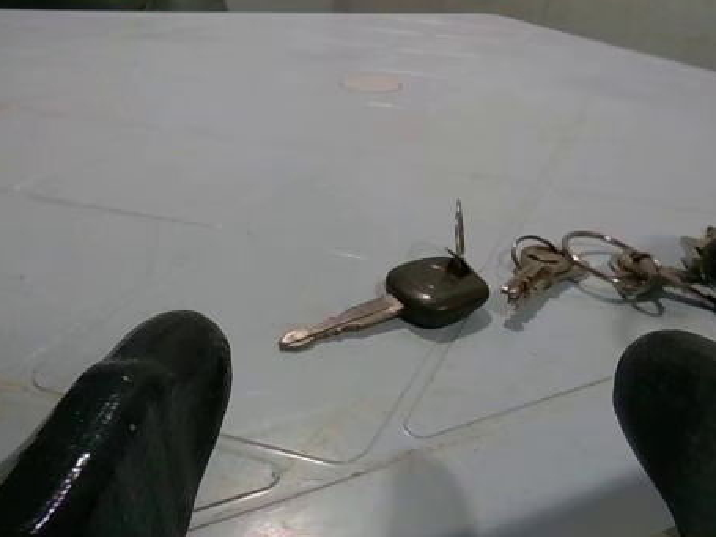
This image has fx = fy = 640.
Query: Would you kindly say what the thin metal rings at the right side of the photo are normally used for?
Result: They are normally used for holding keys together.
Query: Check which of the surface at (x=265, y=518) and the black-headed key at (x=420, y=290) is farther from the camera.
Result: black-headed key at (x=420, y=290)
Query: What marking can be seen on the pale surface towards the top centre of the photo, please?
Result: A small, pale pinkish round spot
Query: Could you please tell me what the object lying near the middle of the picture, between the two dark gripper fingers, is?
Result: It is a key with a dark head and a metal blade.
